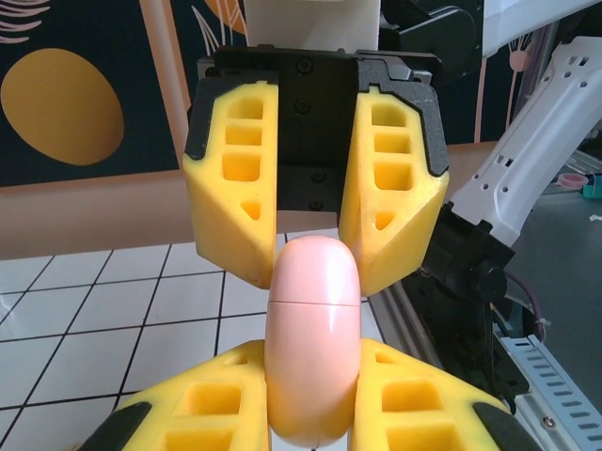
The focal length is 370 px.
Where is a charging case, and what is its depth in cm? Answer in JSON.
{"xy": [313, 314], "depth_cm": 7.1}
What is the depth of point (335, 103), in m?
0.145
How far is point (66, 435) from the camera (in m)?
0.363
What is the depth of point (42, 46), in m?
0.541
